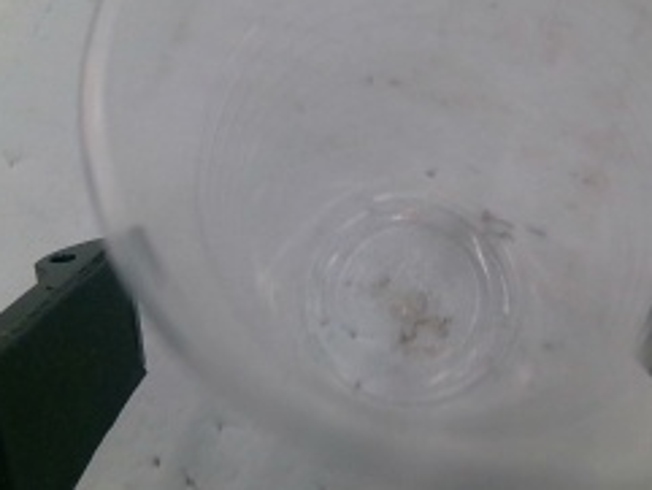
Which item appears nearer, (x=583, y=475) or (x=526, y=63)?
(x=583, y=475)

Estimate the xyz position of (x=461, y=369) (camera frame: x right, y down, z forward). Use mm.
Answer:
(31, 28, 133)

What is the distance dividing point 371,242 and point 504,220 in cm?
3.3

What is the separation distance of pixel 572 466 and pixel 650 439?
0.019 meters

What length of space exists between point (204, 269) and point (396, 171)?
53 millimetres

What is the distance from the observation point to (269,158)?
0.152 meters

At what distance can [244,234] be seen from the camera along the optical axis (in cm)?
14.6

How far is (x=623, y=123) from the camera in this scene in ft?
0.493

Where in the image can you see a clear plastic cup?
[472, 204]

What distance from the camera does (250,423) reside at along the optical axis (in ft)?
0.431

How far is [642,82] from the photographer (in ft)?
0.504

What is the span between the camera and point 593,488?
0.123 m

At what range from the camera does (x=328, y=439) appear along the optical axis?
12.9 centimetres

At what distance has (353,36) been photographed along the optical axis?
0.533 ft

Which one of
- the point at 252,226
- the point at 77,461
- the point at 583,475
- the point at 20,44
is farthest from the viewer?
the point at 20,44

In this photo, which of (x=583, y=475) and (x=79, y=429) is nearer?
(x=79, y=429)

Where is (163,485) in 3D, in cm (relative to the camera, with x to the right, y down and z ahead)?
(-3.5, 5.3, 12.8)

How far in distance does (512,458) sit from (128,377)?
82 mm
